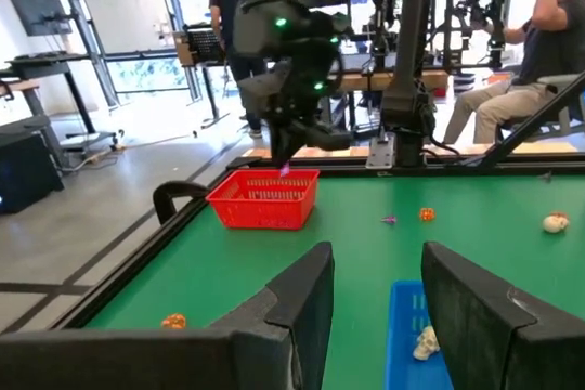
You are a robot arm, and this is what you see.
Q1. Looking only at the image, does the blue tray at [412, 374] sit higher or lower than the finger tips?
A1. lower

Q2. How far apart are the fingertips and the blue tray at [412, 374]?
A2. 0.241 meters

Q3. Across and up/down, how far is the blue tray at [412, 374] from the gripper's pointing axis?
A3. right 0.048 meters, down 0.192 meters

